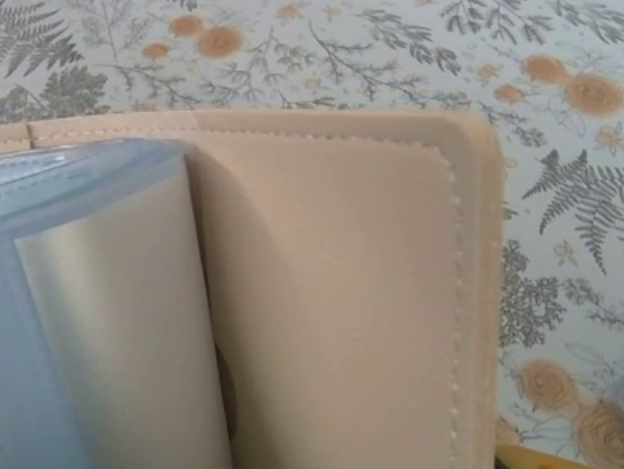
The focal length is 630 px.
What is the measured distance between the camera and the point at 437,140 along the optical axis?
6.3cm

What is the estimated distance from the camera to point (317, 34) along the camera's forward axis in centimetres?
53.4

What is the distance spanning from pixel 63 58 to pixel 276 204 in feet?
1.745

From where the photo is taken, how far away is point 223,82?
509mm

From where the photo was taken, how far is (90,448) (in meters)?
0.070

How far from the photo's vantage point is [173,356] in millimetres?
77

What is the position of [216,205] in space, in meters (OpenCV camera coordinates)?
(-0.013, -0.004, 0.084)

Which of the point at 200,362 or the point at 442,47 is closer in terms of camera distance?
the point at 200,362

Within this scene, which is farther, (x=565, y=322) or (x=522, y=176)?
(x=522, y=176)

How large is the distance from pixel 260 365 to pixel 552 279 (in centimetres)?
34.6

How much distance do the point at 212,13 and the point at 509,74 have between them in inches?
10.15

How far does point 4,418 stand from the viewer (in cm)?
6.8

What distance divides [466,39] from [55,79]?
1.126 feet

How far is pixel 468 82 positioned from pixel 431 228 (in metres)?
0.455

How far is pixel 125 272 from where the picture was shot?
2.75 inches

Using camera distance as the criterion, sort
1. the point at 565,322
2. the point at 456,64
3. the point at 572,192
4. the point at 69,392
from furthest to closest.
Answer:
the point at 456,64
the point at 572,192
the point at 565,322
the point at 69,392

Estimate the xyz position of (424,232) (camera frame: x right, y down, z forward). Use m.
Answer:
(0.011, 0.000, 0.065)

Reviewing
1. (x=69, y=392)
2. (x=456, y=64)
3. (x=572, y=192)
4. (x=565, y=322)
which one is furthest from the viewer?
(x=456, y=64)

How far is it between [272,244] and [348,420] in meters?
0.023

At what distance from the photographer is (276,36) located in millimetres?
537

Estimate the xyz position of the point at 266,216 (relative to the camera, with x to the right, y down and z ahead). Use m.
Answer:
(-0.006, -0.002, 0.078)

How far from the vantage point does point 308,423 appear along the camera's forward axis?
82 millimetres

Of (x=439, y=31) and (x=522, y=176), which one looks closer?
(x=522, y=176)
